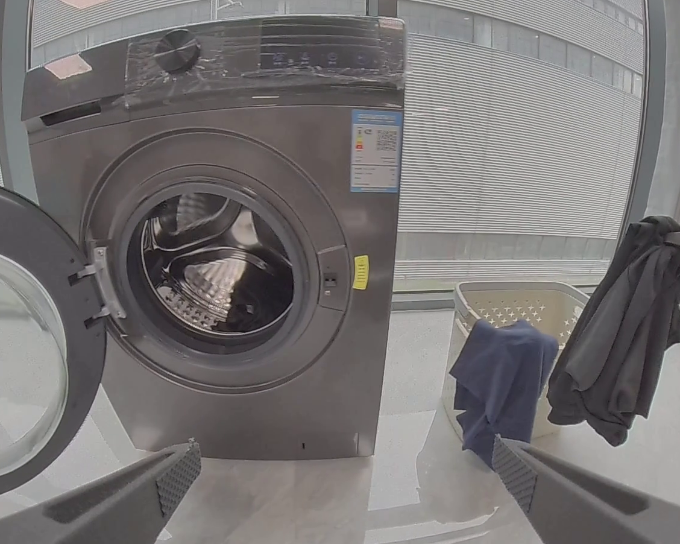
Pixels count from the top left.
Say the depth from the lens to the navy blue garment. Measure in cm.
The camera is 51.5 cm from the navy blue garment.
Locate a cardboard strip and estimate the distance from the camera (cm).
I don't see any cardboard strip in this image.
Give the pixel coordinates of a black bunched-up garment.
(624,344)
